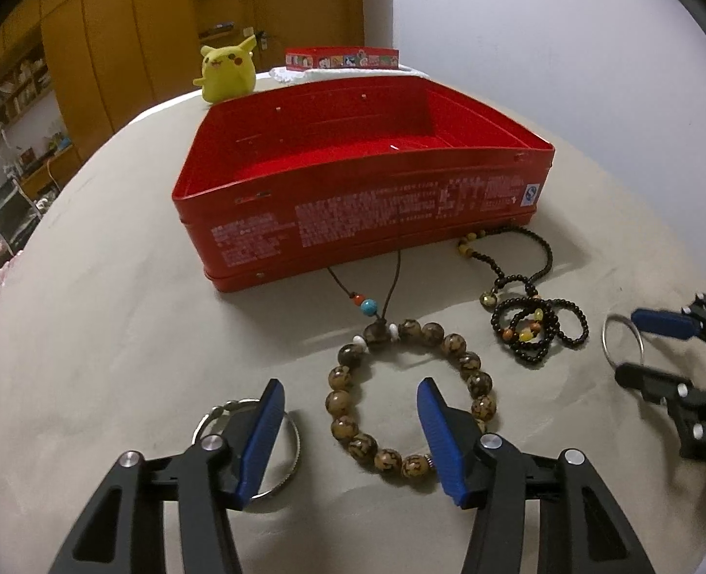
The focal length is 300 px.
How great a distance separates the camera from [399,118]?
1.047 feet

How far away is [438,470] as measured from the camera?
0.258ft

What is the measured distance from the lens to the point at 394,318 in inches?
5.91

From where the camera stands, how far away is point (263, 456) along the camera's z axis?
8.0cm

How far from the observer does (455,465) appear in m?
0.066

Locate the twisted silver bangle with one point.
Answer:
(297, 449)

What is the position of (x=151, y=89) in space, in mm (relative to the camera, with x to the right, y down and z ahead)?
(-1290, -1317, 1275)

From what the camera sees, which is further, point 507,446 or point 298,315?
point 298,315

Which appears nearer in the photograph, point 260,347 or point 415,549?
point 415,549

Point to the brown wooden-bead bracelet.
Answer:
(412,394)

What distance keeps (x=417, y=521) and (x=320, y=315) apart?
0.357ft

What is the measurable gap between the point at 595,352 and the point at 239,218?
209 mm

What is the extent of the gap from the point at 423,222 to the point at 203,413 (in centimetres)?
15.8

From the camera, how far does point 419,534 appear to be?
8.2 cm

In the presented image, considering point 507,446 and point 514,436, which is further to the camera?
point 514,436

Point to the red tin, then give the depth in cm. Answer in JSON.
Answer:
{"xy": [361, 219], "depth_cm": 15.8}

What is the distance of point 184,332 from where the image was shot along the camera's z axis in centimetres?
14.7

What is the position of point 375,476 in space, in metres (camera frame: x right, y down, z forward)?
(0.009, 0.074, 0.100)

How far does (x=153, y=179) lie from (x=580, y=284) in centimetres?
43.9

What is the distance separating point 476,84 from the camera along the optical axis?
1126mm
